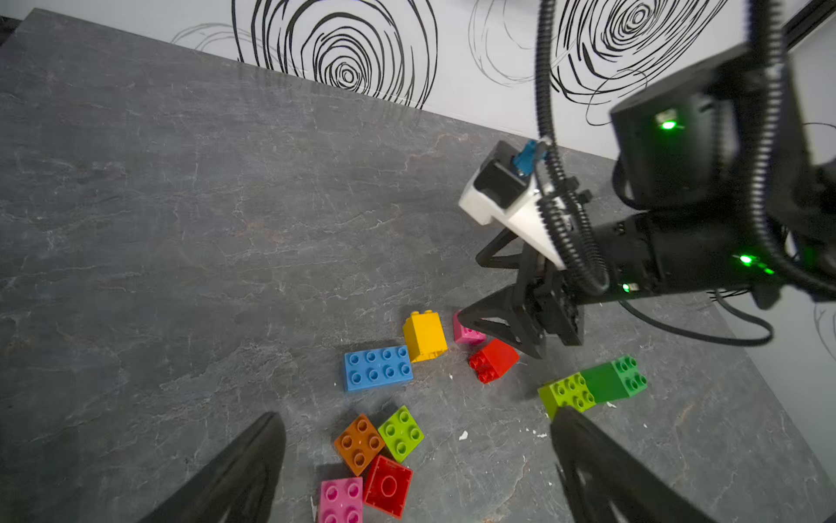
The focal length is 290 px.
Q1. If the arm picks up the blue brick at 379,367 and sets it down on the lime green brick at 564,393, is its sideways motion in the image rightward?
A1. yes

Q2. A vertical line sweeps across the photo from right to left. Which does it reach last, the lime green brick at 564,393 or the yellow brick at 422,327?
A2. the yellow brick

